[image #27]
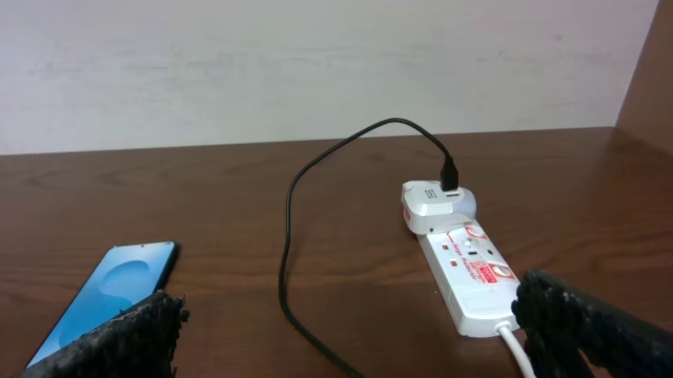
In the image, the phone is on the left.
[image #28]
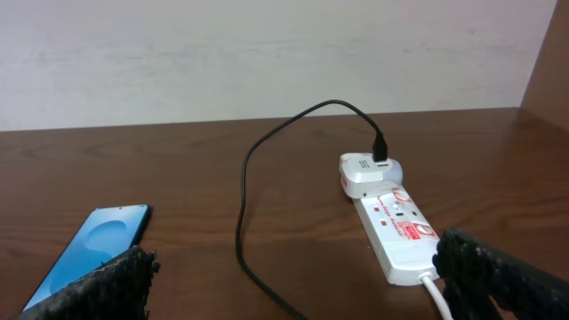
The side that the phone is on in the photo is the left.
